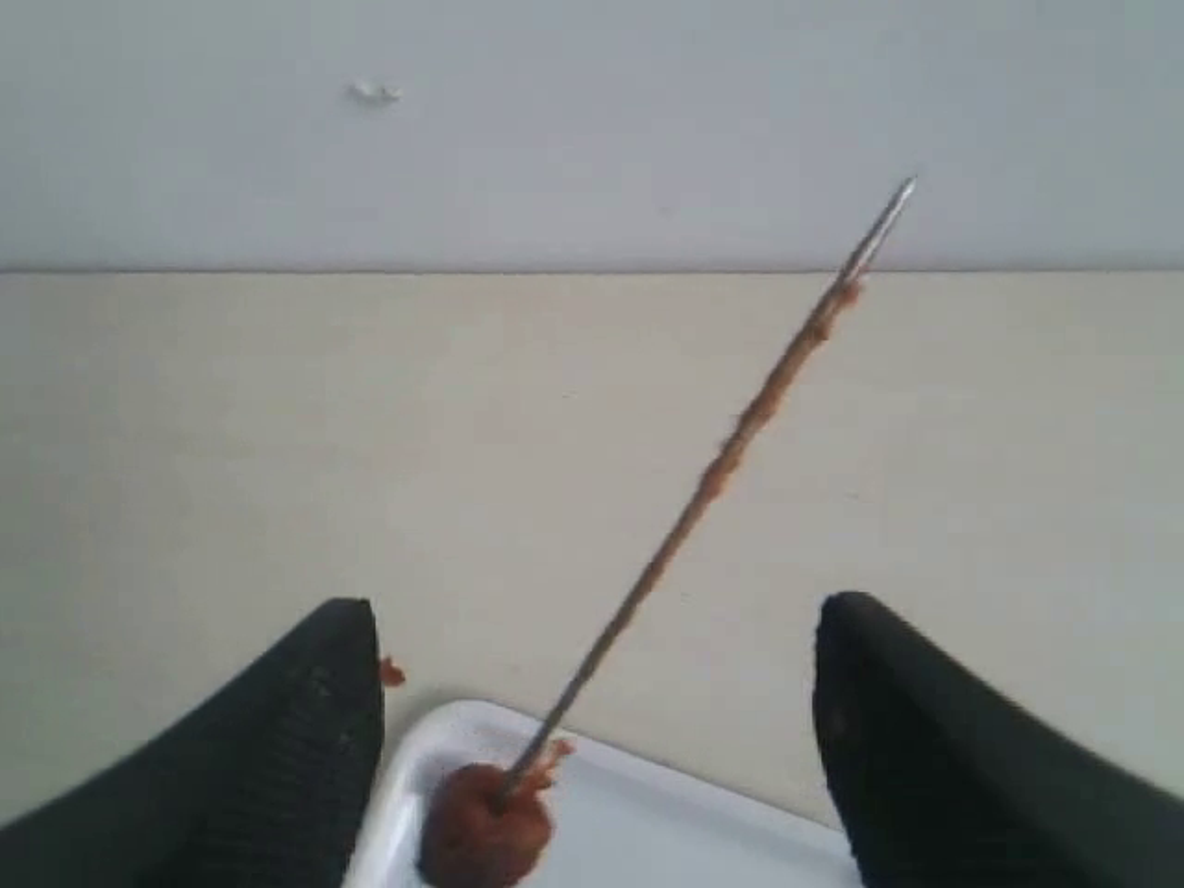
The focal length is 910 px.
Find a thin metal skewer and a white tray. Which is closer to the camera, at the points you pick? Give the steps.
Thin metal skewer: at (840, 291), depth ≈ 37.1 cm
White tray: at (639, 824), depth ≈ 31.9 cm
Depths: 31.9 < 37.1
Closer to the camera: white tray
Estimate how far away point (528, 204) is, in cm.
38.4
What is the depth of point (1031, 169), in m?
0.30
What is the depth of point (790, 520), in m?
0.34
